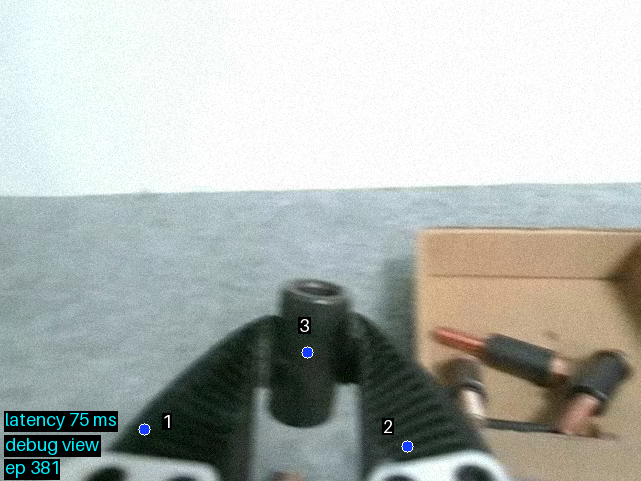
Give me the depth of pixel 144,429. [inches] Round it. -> 3 inches.
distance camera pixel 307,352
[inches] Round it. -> 5 inches.
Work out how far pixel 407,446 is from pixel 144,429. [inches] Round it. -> 2 inches.
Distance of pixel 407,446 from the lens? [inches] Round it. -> 3 inches.
